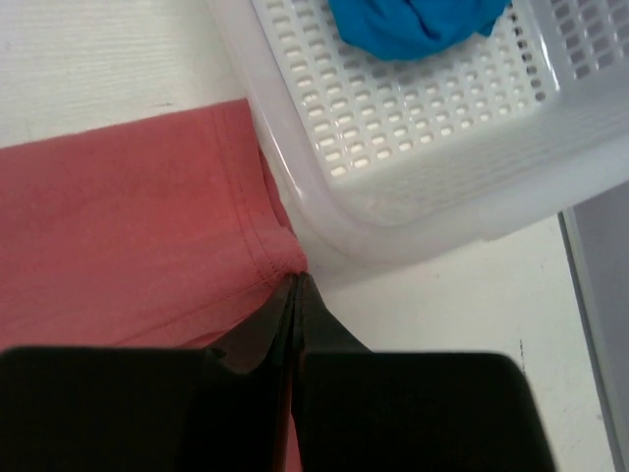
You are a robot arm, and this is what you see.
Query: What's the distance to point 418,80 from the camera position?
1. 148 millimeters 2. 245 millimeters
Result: 2. 245 millimeters
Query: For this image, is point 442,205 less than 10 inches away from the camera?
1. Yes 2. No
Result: 1. Yes
